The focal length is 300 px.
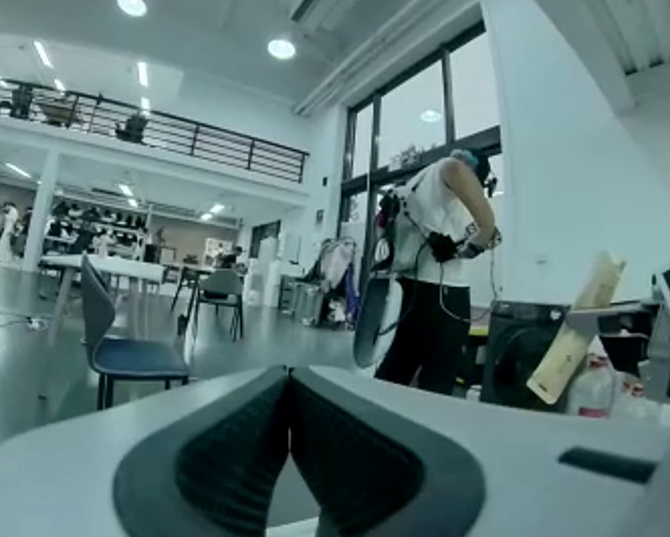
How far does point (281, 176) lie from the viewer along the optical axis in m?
6.292

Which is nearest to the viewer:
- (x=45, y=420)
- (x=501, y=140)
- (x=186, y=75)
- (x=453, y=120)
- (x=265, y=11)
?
(x=45, y=420)

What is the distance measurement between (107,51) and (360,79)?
5217mm

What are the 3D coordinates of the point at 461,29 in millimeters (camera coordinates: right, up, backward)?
(1933, 3262, -3451)

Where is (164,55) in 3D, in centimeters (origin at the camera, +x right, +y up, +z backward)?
(-334.7, 427.4, -457.4)

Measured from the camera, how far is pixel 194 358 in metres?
2.353

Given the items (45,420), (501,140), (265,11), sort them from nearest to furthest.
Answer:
(45,420) < (501,140) < (265,11)

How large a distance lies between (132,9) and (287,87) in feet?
11.955

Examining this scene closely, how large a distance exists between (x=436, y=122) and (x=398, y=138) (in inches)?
32.00

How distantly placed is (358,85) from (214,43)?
314.1 centimetres

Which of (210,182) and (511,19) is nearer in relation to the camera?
(511,19)

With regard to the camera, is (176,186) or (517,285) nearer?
(517,285)

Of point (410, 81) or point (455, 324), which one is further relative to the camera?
point (410, 81)

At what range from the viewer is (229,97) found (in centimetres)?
558.6

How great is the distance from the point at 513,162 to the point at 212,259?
5.976 meters

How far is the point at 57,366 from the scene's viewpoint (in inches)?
56.33

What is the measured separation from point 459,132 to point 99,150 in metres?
5.963

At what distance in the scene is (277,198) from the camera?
6176 millimetres

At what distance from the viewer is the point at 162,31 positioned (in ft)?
14.025

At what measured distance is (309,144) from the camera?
653.5 cm

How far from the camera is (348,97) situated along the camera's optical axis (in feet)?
17.921

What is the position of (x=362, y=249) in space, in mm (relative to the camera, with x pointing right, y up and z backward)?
(456, 312, -5083)

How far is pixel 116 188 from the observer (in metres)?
5.230
